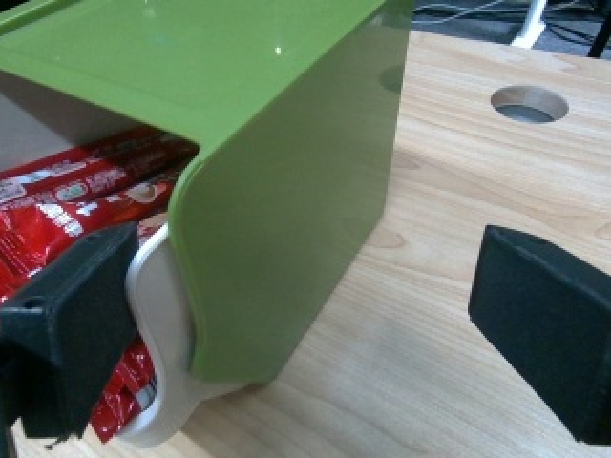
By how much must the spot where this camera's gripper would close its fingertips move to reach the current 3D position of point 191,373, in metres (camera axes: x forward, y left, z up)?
(0.008, 0.032, -0.035)

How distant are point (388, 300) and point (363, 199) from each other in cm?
5.2

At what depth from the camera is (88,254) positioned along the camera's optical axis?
0.243 ft

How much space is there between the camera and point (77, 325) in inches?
2.53

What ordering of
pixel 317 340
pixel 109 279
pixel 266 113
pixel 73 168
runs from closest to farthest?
pixel 109 279 < pixel 266 113 < pixel 73 168 < pixel 317 340

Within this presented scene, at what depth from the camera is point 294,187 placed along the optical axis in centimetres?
13.0

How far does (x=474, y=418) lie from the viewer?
17.3cm

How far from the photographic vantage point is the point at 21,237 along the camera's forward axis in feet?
0.484

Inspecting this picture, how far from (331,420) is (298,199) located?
0.097m

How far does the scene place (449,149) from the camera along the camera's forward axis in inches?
11.31

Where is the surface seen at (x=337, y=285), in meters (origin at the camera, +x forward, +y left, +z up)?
(0.217, -0.016, -0.029)

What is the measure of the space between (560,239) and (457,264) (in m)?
0.058

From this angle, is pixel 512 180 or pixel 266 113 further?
pixel 512 180

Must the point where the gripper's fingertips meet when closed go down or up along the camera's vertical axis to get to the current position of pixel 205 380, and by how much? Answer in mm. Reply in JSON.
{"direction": "down", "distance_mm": 38}

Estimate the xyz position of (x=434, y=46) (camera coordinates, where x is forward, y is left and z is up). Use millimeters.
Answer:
(386, -115, 164)

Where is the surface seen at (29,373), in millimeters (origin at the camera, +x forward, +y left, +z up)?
(60, 43, -22)

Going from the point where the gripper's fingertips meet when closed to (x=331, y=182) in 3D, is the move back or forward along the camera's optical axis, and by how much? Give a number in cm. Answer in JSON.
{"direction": "forward", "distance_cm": 4.3}

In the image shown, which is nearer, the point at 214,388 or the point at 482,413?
the point at 214,388

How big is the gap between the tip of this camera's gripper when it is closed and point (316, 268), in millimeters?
64

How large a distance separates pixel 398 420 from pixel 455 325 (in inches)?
2.12

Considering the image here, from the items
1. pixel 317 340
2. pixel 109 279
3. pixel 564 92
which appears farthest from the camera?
pixel 564 92

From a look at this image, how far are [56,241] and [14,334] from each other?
103mm

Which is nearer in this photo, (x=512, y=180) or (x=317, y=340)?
(x=317, y=340)

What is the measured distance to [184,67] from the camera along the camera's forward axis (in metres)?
0.117

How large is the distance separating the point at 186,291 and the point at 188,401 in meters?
0.041

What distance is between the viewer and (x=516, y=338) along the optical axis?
88mm

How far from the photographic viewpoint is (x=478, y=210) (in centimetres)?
24.9
